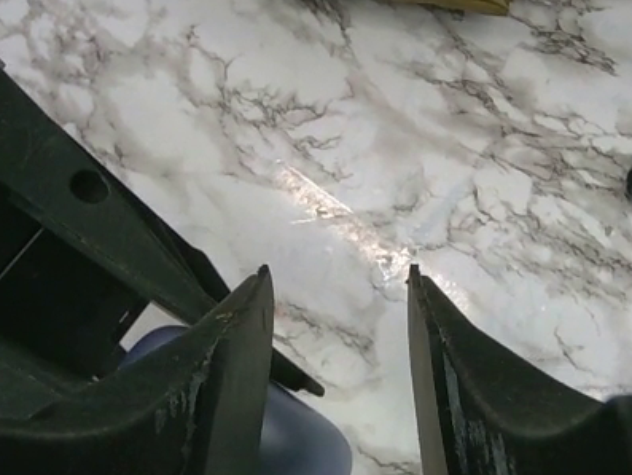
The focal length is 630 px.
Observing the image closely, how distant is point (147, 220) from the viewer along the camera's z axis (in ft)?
0.558

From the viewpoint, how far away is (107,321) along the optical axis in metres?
0.211

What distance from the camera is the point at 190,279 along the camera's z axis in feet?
0.552

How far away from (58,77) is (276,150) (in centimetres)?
21.4

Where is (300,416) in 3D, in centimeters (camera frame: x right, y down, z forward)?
(-0.4, 4.4, 15.6)

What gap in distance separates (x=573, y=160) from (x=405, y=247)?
0.132 metres

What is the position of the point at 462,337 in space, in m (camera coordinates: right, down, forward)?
(0.024, 0.016, 0.103)

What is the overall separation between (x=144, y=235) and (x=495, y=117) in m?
0.338

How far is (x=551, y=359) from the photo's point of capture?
0.389 metres

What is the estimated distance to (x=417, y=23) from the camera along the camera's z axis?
478 millimetres

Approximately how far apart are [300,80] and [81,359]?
1.081 ft

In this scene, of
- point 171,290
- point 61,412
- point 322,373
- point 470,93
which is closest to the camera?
point 61,412

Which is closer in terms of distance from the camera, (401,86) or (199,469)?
(199,469)

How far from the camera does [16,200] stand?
0.163m

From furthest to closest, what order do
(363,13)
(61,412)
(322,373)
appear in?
(363,13) → (322,373) → (61,412)

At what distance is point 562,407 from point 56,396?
12.4 centimetres

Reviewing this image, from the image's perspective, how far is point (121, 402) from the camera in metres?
0.081

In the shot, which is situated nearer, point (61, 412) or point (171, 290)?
point (61, 412)

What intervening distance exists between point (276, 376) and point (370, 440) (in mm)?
259

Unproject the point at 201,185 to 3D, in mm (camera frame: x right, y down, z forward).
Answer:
(-86, -40, 482)

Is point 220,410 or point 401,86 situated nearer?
point 220,410

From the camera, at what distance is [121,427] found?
65 mm

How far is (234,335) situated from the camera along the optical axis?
0.109 meters
